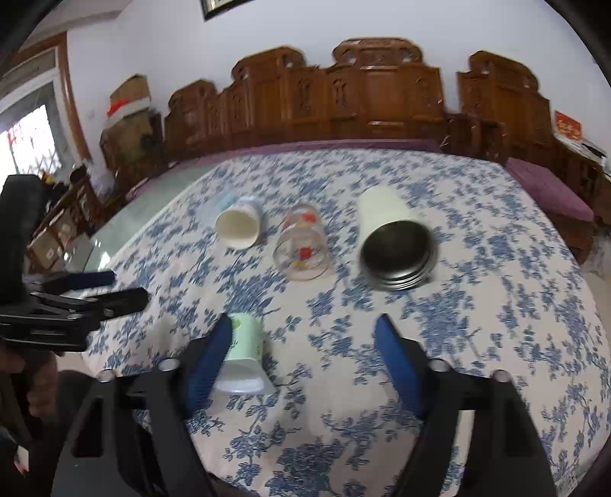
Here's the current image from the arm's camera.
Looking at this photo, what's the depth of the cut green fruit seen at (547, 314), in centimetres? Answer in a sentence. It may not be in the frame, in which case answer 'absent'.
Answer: absent
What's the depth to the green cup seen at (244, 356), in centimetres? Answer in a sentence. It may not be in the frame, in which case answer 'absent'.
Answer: The camera is separated from the green cup seen at (244, 356) by 16.5 cm.
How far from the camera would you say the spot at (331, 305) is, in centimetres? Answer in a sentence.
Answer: Looking through the camera, the spot at (331, 305) is about 25.8 cm away.
